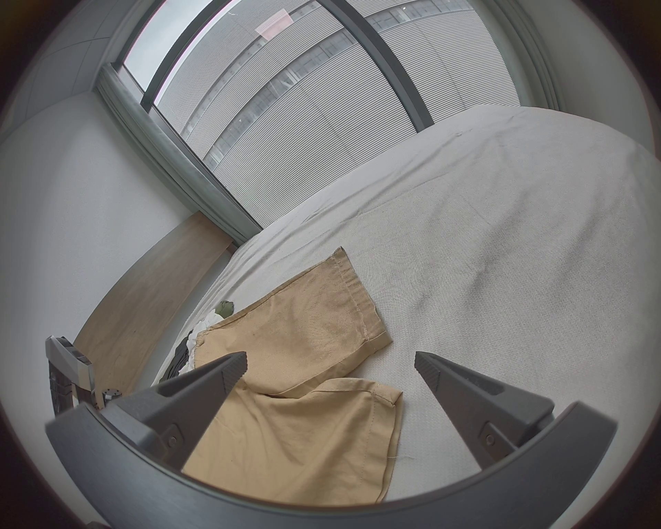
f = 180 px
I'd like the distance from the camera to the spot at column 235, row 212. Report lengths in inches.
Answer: Roughly 48.1 in from the viewpoint.
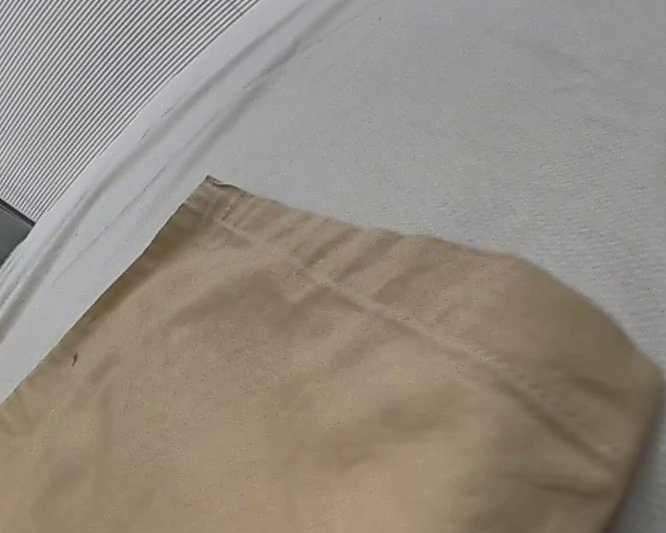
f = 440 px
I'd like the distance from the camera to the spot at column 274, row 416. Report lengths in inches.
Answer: Roughly 4.1 in from the viewpoint.
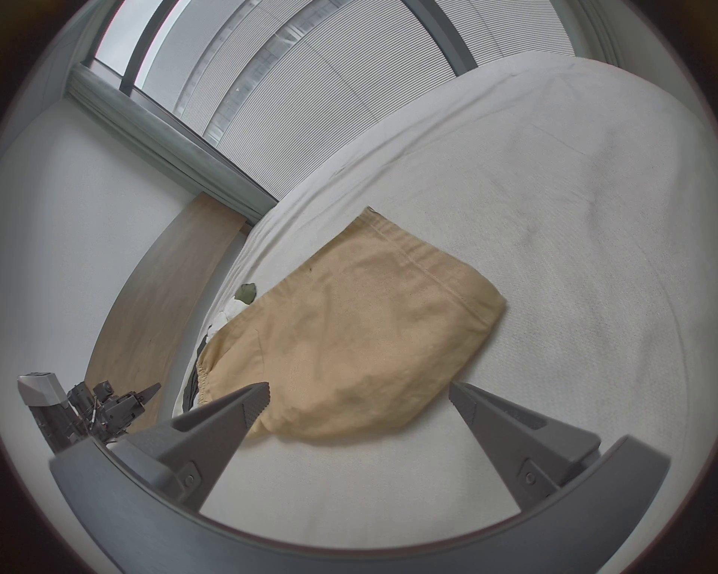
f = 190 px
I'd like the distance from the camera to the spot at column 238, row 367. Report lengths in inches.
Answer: Roughly 10.5 in from the viewpoint.
